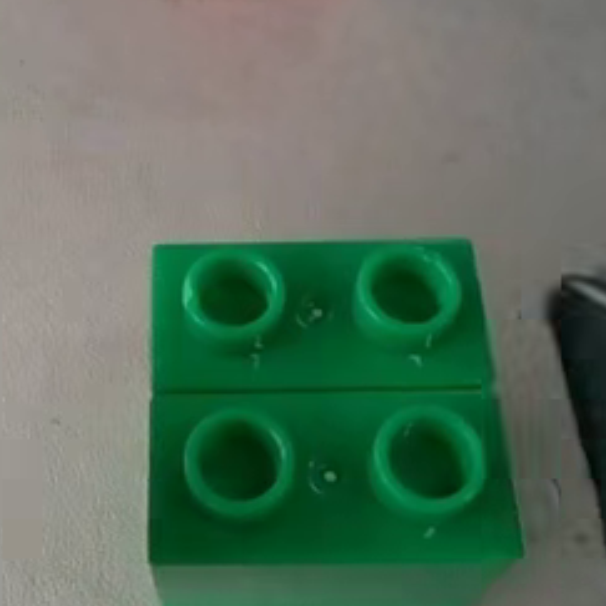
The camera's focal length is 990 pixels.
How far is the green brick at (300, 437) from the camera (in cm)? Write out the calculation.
True size ≈ 3.1 cm
Edge pixels: (151, 440), (502, 433)
Apparent size = √((502 − 151)² + (440 − 433)²) = 351 px
Depth = focal length × true size / apparent size = 990 × 3.1 / 351 = 8.7 cm
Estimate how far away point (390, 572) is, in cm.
8.7
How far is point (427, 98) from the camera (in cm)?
14.2
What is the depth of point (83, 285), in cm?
13.1
